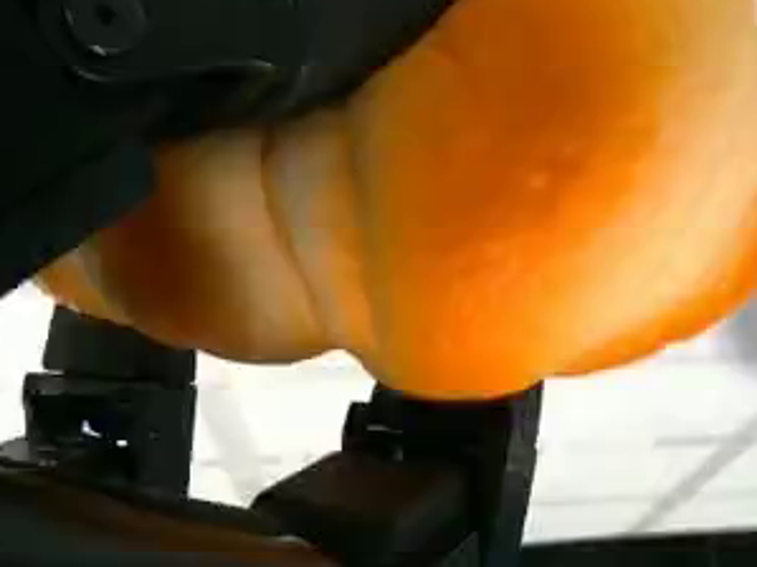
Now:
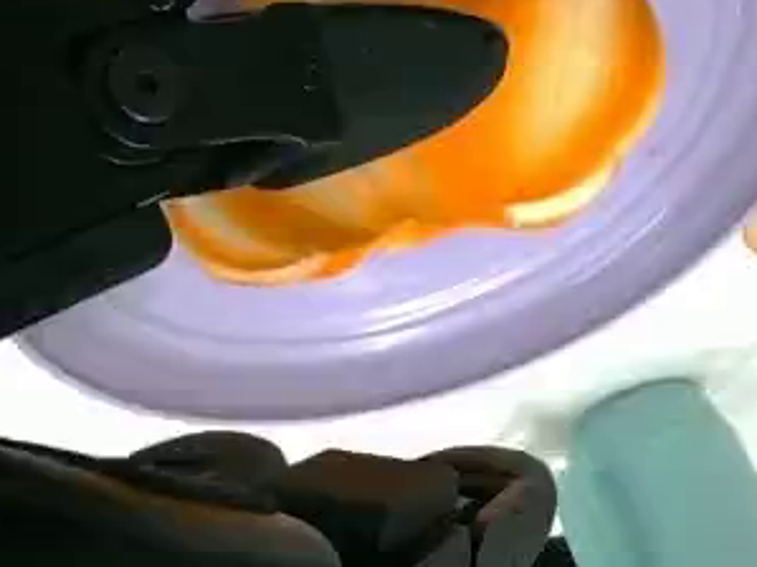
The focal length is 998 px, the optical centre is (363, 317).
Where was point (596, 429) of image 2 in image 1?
out of view
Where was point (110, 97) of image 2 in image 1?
on the gripper
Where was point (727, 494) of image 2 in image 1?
out of view
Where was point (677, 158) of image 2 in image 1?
out of view
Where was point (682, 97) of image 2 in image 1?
out of view
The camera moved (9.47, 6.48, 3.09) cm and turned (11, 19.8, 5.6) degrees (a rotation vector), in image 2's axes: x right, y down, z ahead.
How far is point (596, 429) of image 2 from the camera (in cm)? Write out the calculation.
Same point in image 1: out of view, so can't triangulate
Depth by eye ≈ 42.0 cm
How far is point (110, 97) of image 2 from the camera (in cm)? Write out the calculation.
Same point in image 1: it moves with the camera, so can't triangulate
Depth by eye ≈ 8.1 cm
